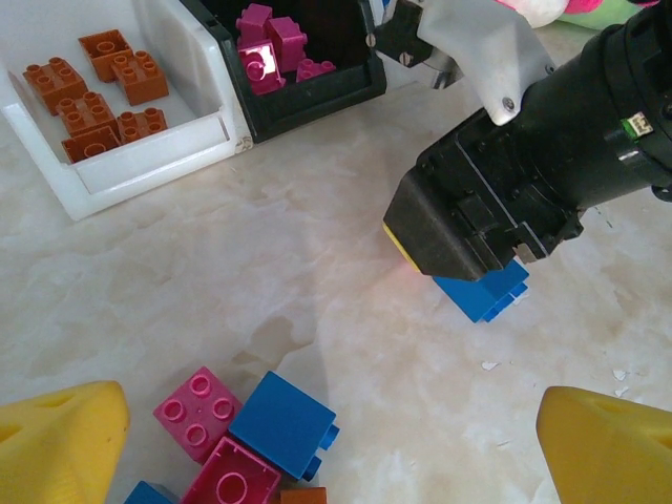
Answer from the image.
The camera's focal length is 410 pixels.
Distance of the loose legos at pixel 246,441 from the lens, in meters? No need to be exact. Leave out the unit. 0.18
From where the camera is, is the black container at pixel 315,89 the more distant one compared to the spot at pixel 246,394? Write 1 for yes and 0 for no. 1
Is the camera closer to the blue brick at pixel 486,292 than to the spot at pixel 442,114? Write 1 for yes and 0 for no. 1
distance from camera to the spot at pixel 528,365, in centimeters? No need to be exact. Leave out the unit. 25
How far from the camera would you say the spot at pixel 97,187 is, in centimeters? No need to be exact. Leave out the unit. 24
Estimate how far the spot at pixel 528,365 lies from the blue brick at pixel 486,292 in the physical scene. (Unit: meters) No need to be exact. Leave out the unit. 0.06
